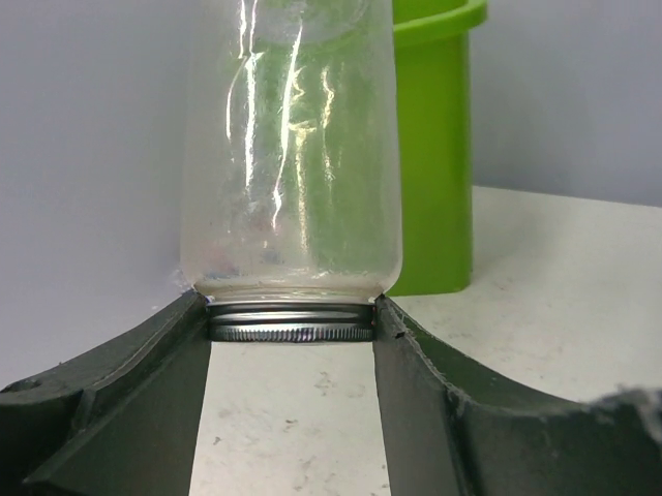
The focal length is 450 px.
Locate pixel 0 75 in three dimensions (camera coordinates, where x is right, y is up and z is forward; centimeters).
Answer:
(-41.4, 21.6, 53.2)

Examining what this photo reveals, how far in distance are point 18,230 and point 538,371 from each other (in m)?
0.691

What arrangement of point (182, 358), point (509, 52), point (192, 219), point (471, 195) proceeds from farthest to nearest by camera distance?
point (509, 52) → point (471, 195) → point (192, 219) → point (182, 358)

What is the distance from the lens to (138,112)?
679 mm

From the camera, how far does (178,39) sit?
708 millimetres

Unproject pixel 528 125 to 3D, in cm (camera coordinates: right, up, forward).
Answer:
(35.6, 22.2, 83.3)

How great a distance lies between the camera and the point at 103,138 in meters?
0.648

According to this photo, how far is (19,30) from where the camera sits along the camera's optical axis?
538 mm

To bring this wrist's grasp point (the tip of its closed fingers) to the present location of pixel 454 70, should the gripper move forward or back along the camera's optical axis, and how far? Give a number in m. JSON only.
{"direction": "forward", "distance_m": 0.319}

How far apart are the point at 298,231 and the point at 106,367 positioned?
0.059m

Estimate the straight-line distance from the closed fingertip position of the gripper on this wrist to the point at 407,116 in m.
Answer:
0.398

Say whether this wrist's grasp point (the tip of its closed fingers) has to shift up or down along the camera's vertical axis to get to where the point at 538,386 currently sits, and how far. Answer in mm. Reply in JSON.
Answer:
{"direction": "down", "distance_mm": 139}

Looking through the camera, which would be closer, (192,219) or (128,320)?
(192,219)

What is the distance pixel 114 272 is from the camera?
0.699m

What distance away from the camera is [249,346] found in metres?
0.670

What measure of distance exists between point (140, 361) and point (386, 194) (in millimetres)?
84

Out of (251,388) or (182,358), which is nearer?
(182,358)

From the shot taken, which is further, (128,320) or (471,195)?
(128,320)

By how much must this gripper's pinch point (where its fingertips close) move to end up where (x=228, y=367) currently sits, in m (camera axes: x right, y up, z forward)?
(-0.138, -0.156, 0.497)

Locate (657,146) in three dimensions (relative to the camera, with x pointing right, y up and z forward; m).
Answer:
(0.517, 0.162, 0.737)

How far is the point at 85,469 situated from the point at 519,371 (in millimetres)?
554

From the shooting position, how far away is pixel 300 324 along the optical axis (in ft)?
0.398

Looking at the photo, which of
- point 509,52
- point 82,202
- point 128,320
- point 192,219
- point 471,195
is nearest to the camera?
point 192,219

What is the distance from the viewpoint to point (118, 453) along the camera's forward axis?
0.238ft

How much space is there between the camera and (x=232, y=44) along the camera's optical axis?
12.8cm

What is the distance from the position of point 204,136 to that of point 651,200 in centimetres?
87.3

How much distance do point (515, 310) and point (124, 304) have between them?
60.2 cm
